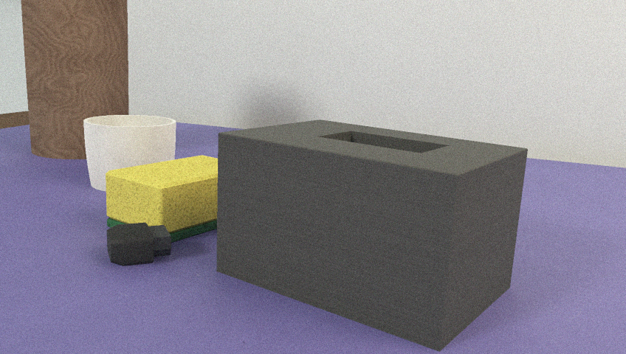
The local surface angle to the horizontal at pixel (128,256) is 90°.
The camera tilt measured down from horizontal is 13°.
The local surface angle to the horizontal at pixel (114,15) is 90°.
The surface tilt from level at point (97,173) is 83°.
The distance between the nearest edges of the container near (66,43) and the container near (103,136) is 0.077 metres.
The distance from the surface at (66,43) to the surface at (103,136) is 0.156 metres.
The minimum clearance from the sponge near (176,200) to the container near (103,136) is 0.049 metres.
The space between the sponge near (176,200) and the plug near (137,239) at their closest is 0.004 metres.
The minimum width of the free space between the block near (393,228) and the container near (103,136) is 0.157 metres.
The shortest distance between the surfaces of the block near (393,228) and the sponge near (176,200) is 0.052 metres.
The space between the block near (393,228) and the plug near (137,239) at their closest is 0.030 metres.
